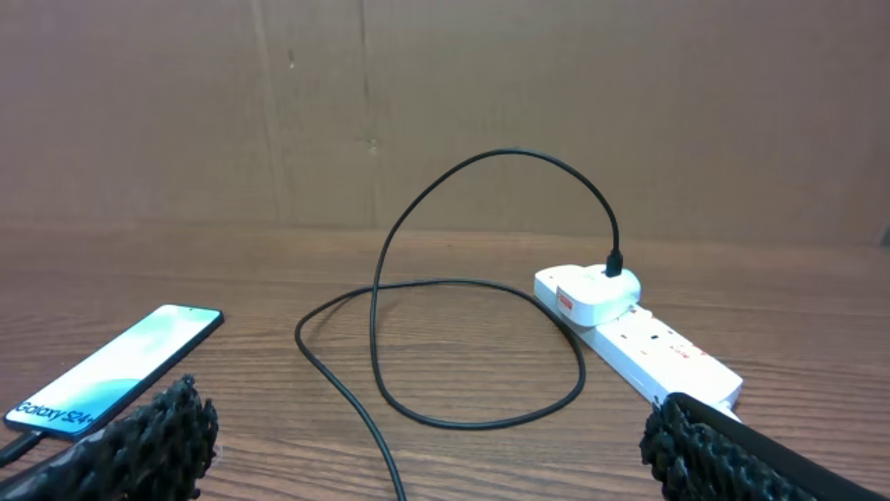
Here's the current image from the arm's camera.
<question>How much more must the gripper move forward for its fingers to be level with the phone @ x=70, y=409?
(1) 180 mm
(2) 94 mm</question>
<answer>(1)</answer>
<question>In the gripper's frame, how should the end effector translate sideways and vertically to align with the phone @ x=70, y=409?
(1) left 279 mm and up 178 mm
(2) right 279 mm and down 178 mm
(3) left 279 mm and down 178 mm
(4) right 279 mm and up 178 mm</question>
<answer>(3)</answer>
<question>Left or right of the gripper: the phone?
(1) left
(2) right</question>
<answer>(1)</answer>
